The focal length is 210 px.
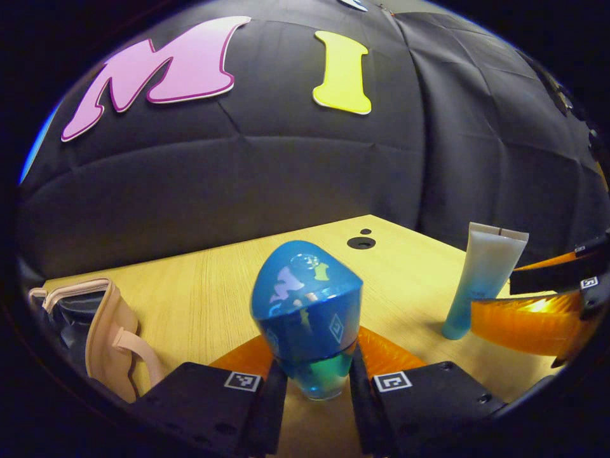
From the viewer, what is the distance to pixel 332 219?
0.466 metres

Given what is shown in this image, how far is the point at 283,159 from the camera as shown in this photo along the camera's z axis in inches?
14.08

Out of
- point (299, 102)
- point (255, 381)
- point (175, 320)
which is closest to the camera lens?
point (255, 381)

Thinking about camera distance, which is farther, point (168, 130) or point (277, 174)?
point (277, 174)

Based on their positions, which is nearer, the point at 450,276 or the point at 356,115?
the point at 450,276

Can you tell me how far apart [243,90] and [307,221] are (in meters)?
0.332

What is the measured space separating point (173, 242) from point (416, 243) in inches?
18.51

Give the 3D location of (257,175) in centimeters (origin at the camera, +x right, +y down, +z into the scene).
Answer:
(-8.8, -10.9, 35.0)

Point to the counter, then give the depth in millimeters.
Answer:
(211, 298), 238 millimeters

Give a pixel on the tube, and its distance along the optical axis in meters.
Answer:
(482, 280), 0.107 meters

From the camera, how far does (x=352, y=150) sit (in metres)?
0.412

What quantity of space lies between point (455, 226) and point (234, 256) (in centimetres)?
66.0

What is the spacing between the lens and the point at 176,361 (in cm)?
13.2

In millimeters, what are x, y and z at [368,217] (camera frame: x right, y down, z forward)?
(163, -33, 508)

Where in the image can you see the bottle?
(307, 322)

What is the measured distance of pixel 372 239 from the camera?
38.9 centimetres

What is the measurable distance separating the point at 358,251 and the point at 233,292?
22.1 cm

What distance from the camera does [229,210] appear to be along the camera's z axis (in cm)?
35.6

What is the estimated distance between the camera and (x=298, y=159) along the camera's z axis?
371mm

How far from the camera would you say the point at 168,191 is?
288 mm

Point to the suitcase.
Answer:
(103,325)
